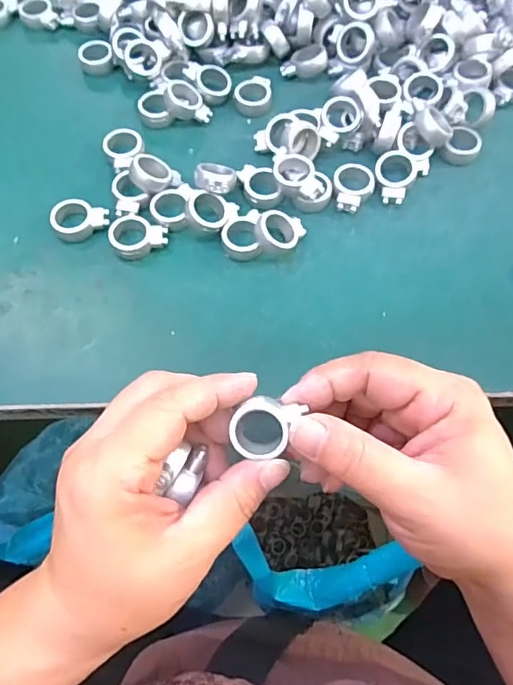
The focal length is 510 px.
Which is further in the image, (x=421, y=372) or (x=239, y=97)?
(x=239, y=97)

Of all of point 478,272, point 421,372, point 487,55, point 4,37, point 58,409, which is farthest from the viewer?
point 4,37

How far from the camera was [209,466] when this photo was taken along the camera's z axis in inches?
8.92

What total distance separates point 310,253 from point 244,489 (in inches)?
6.25

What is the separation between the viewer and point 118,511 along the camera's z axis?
0.184 metres

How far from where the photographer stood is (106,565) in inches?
7.23

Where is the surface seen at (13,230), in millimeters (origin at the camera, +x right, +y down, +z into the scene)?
(-151, -69, 318)

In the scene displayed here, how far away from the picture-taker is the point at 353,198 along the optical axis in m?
0.320

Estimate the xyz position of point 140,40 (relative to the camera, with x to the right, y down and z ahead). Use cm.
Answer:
(-8.1, -21.1, 36.0)

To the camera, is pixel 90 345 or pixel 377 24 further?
pixel 377 24

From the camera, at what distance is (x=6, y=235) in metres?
0.317

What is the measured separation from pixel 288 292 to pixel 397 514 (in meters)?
0.148

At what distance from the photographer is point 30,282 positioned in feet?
0.991

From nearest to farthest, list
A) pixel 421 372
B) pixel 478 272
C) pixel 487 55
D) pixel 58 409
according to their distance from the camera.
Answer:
1. pixel 421 372
2. pixel 58 409
3. pixel 478 272
4. pixel 487 55

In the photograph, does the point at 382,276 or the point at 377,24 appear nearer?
the point at 382,276

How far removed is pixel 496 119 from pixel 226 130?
0.189 meters

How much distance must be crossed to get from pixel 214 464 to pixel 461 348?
152 millimetres

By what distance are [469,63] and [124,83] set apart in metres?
0.244

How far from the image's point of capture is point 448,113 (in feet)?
1.095

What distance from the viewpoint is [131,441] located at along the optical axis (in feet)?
0.624

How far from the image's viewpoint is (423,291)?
0.298 m

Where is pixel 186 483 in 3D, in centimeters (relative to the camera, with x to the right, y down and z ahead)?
(-3.0, 6.0, 21.8)
